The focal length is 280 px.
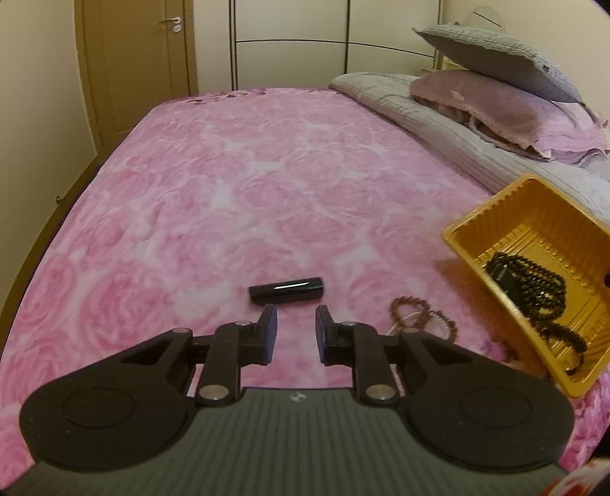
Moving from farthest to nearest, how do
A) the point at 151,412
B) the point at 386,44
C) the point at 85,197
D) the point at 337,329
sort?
the point at 386,44 > the point at 85,197 > the point at 337,329 > the point at 151,412

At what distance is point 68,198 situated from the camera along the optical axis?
55.82 inches

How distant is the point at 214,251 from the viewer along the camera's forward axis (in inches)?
13.22

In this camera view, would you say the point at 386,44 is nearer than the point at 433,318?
No

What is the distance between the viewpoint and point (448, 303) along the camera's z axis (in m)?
0.282

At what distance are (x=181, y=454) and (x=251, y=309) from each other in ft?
0.771

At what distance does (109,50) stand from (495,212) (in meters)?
2.309

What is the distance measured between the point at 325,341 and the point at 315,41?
2256mm

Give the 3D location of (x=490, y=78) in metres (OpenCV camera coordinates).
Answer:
(0.500, -0.424, 0.520)

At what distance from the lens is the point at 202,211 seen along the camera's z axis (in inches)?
15.81

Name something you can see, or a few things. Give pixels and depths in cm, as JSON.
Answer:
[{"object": "grey pillow", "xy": [496, 57], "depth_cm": 42.7}, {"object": "yellow plastic tray", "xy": [496, 214], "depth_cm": 32.3}, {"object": "short black cylinder", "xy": [286, 290], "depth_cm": 27.3}, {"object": "pink rose-patterned bed", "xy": [248, 183], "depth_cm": 47.7}]

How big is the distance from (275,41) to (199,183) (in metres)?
1.830

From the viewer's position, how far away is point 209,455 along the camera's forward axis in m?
0.040

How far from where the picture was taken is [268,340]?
3.84 inches

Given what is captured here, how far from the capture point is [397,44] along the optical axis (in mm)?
1837

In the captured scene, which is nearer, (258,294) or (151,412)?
(151,412)

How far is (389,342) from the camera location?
91 mm

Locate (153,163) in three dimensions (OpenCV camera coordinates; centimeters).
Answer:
(-30.1, -16.1, 52.0)
